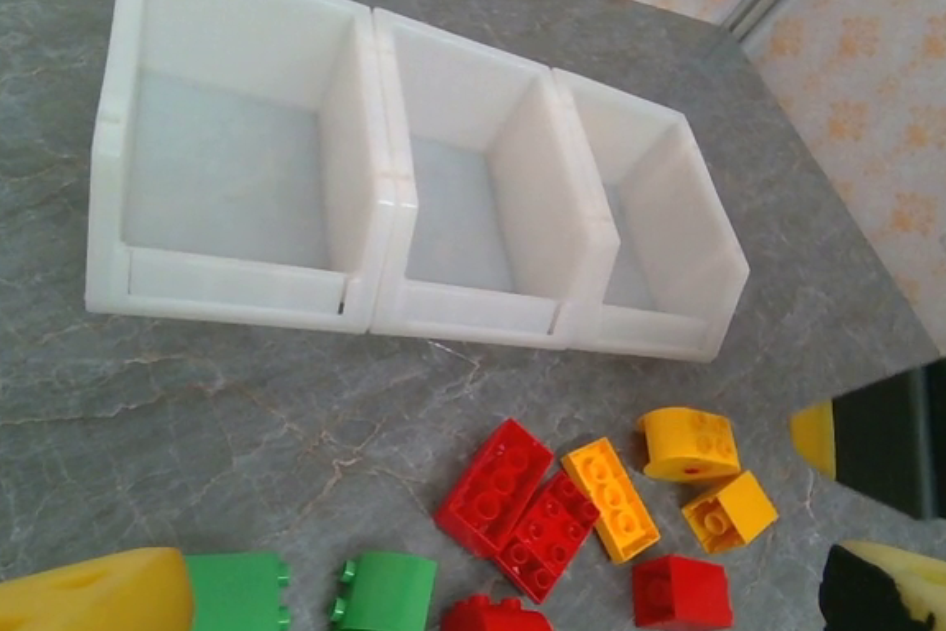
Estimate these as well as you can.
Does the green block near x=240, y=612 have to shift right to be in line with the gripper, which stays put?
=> yes
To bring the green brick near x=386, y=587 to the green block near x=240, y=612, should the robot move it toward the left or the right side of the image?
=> left
